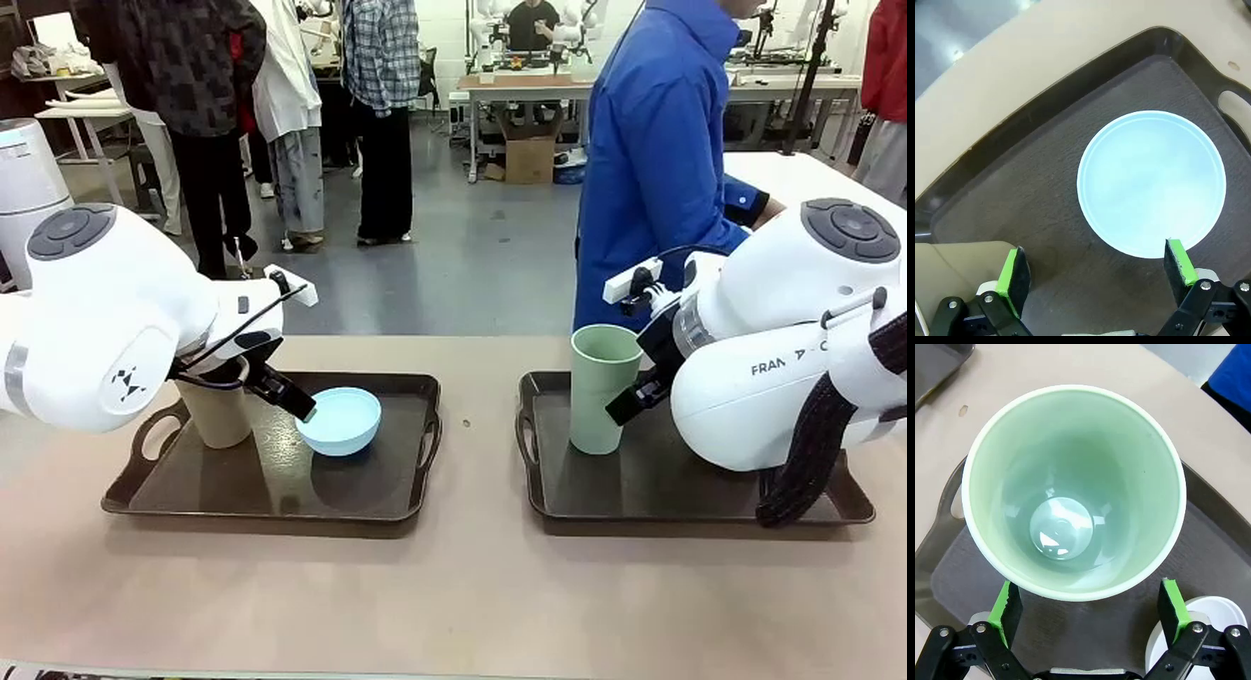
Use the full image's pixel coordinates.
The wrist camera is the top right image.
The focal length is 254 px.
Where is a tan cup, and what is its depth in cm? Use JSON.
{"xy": [939, 274], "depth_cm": 10.3}
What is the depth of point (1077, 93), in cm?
25.2
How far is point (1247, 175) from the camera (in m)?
0.237
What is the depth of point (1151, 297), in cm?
22.3
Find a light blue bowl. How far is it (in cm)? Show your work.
Location: (1150, 182)
Edge pixels: (1081, 206), (1222, 160)
Apparent size = √((1222 − 1081)² + (206 − 160)²) = 148 px
Actual size ≈ 11.3 cm
Depth = focal length × actual size / apparent size = 254 × 11.3 / 148 = 19.4 cm
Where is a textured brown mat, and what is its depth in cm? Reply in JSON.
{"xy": [1030, 190], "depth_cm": 24.4}
